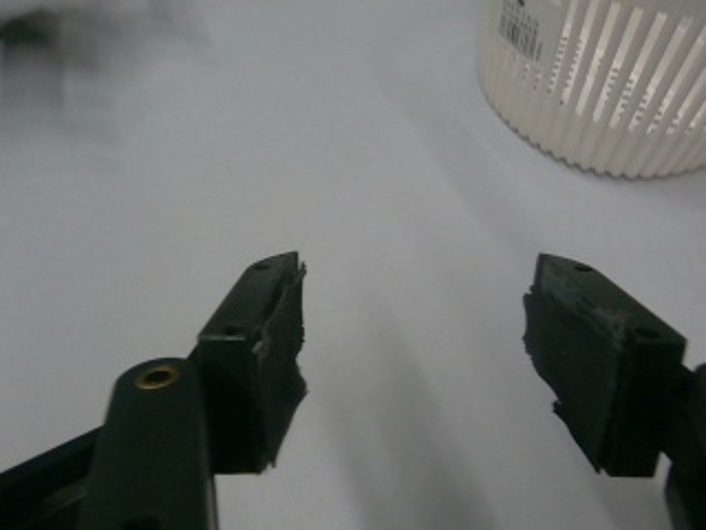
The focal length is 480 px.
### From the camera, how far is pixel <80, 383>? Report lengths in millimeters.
188 millimeters.

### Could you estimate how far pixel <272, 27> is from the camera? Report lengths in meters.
0.335 meters.

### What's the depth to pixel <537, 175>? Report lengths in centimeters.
23.5 centimeters.

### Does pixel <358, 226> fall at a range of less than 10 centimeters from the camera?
No.

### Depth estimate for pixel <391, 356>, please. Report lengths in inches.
7.3 inches.

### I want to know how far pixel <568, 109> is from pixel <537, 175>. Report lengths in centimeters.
3.5 centimeters.

